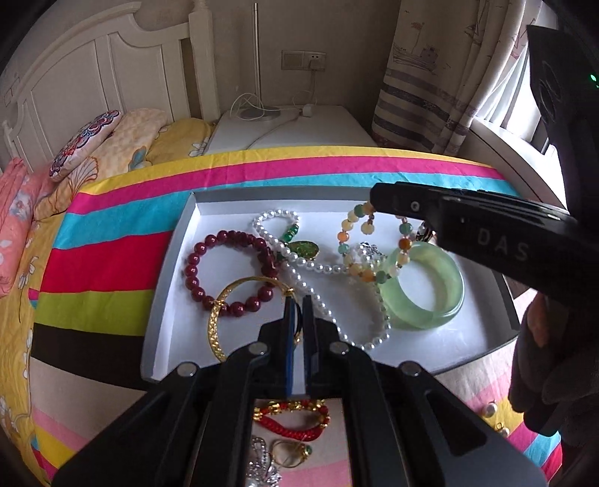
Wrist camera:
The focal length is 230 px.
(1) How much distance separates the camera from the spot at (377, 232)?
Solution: 21.4 centimetres
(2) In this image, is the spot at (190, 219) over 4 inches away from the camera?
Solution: Yes
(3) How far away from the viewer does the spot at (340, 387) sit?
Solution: 6.4 centimetres
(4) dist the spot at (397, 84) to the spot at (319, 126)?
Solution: 29.9 centimetres
